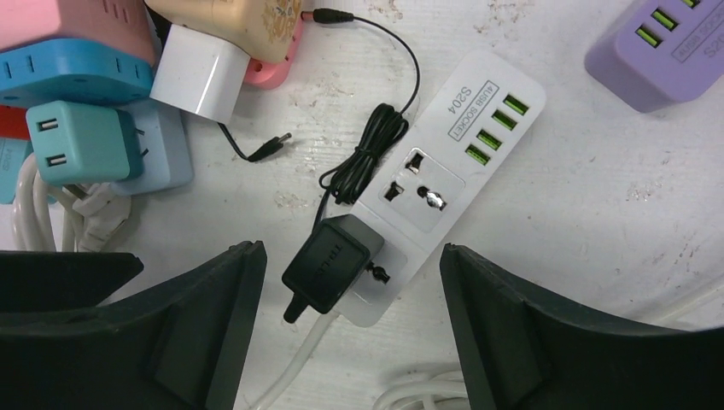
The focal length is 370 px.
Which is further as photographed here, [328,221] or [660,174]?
[660,174]

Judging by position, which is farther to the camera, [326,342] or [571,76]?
[326,342]

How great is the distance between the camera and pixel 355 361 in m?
0.235

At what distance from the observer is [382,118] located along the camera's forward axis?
0.702 ft

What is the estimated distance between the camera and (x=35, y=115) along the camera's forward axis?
18.4 cm

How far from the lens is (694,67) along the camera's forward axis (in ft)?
0.558

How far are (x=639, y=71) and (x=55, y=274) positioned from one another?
0.314 m

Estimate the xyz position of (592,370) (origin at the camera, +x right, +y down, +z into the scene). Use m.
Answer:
(0.036, 0.025, 0.056)

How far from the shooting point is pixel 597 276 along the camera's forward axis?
20.9 cm

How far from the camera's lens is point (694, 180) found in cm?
19.9

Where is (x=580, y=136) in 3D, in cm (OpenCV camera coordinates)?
(12.6, -3.9, 20.9)

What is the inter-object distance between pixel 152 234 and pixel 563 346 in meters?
0.267

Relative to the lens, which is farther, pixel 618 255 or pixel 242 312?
pixel 618 255

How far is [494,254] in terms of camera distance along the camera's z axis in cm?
21.9

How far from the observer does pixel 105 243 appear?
0.265 m

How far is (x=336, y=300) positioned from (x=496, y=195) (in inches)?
4.68

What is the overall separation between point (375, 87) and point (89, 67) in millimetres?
148
